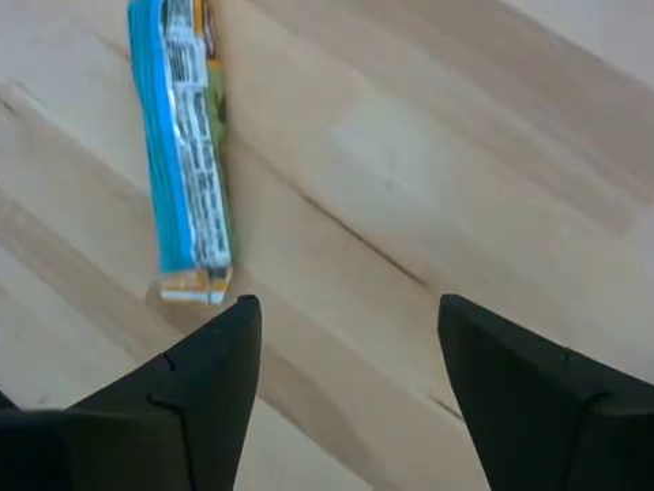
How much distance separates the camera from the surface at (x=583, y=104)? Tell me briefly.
From the lens, the surface at (x=583, y=104) is about 14.6 cm away.
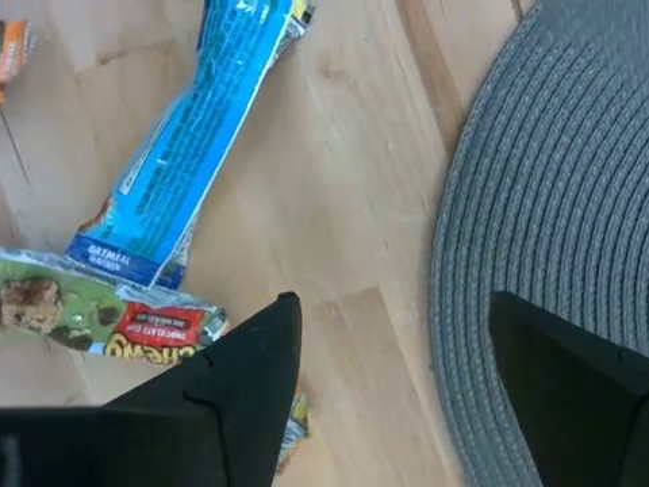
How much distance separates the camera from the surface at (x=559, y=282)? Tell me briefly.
From the lens, the surface at (x=559, y=282) is about 17.3 cm away.
